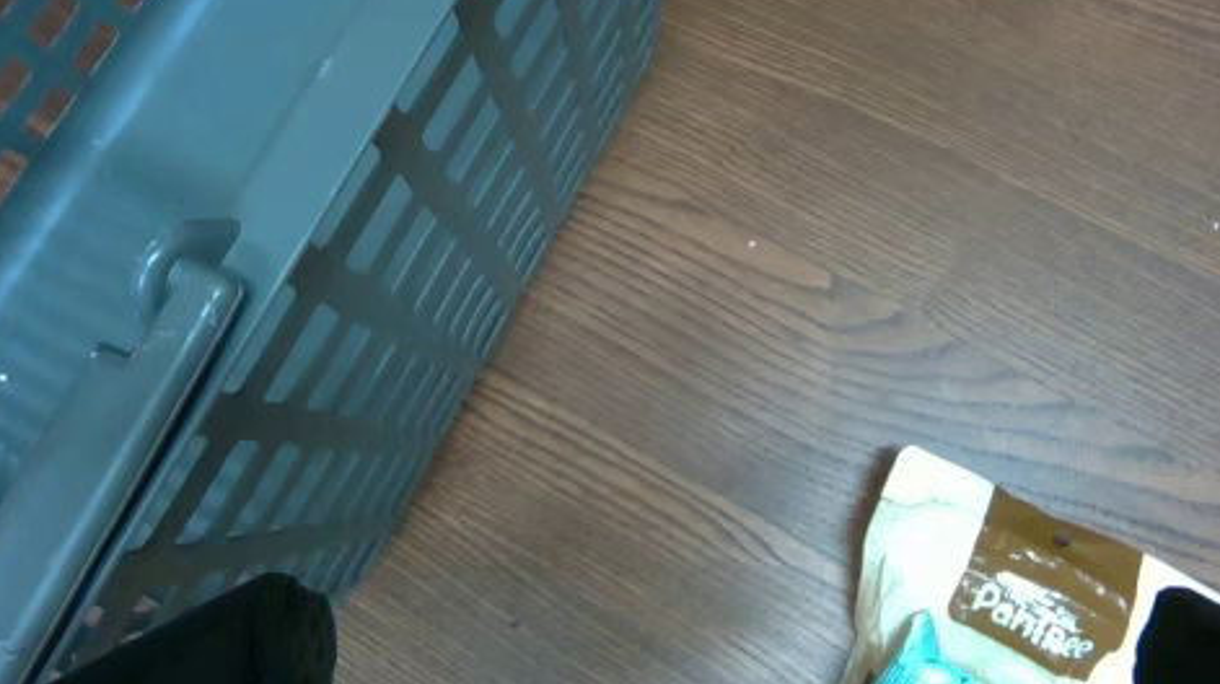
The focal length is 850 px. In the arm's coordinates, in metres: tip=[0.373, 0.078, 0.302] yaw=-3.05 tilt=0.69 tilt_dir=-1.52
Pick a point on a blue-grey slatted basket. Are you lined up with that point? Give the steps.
Blue-grey slatted basket: pixel (270, 71)
Where the gripper would land if lowered vertically: (699, 549)
Gap right in the image ≈ -0.220 m
Gap up in the image ≈ 0.230 m
Image right, in the arm's axes = (cos(yaw), sin(yaw)) = (cos(-3.05), sin(-3.05)) = (-0.996, -0.091)
Image up, in the arm's axes = (-sin(yaw), cos(yaw)) = (0.091, -0.996)
Move = gap right * image right + gap up * image up = -0.220 * (-0.996, -0.091) + 0.230 * (0.091, -0.996) = (0.240, -0.209) m
Goal = tip + move = (0.373, 0.078) + (0.240, -0.209) = (0.613, -0.131) m
Distance to move = sqrt(0.240^2 + (-0.209)^2) = 0.318 m
Lined up (within 0.02 m)? 0.318 >= 0.02, so no
